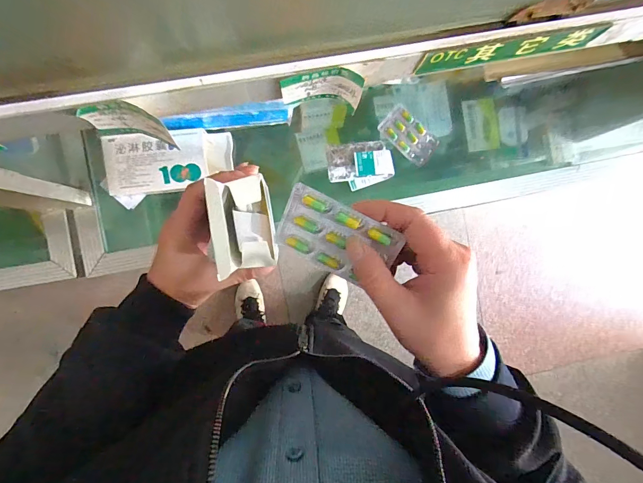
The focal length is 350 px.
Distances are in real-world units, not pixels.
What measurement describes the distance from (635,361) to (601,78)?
1619mm

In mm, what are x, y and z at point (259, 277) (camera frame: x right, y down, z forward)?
(-242, 141, 1357)

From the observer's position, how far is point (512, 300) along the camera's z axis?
1.461 metres

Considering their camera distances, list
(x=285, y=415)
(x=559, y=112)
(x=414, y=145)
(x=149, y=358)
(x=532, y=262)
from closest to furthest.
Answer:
(x=285, y=415) < (x=149, y=358) < (x=414, y=145) < (x=559, y=112) < (x=532, y=262)

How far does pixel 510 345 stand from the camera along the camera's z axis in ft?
4.864

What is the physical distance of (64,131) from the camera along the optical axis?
49.7cm

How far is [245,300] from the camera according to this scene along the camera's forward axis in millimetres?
1291

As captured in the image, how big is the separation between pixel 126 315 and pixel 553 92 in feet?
2.893

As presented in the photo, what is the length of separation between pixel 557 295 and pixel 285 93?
1637 mm

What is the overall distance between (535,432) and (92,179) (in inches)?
24.05

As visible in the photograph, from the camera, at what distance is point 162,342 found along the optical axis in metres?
0.330

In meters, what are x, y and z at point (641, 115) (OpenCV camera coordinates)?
(0.583, -0.229, 0.635)

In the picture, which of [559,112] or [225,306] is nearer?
[559,112]

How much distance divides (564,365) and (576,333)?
0.162m

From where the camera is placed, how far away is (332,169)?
0.529 meters

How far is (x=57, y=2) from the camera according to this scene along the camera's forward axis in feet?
0.963

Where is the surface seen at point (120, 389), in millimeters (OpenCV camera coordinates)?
(-178, 131, 307)

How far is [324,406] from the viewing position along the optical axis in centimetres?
28.7

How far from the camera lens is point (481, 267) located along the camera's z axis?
142.8 centimetres

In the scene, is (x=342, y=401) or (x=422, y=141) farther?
(x=422, y=141)

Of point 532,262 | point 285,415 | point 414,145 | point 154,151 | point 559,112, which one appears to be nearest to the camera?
point 285,415

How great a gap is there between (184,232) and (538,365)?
1.713 m

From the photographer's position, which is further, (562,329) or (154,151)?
(562,329)
